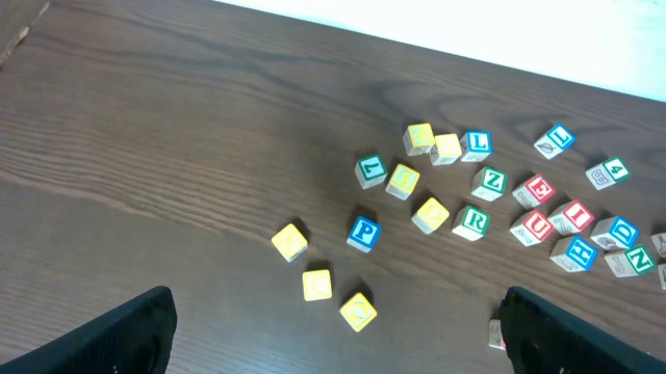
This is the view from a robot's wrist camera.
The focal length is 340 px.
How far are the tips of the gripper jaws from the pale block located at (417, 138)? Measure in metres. 0.371
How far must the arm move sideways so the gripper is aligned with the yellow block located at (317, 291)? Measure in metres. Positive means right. -0.019
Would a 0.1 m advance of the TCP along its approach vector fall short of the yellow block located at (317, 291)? yep
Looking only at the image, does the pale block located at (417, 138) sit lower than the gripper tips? nope
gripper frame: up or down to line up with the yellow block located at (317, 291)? down
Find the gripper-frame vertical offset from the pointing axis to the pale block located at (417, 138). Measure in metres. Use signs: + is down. 0.064
